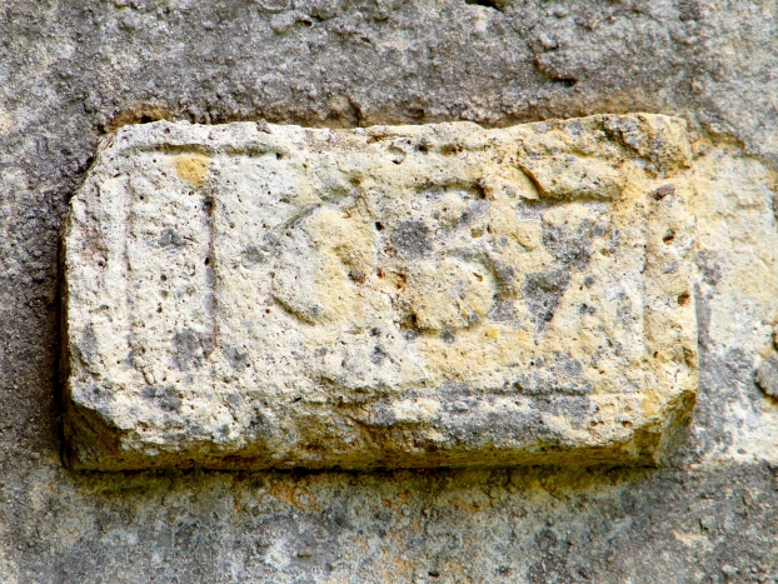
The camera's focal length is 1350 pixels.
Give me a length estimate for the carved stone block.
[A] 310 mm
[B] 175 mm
A

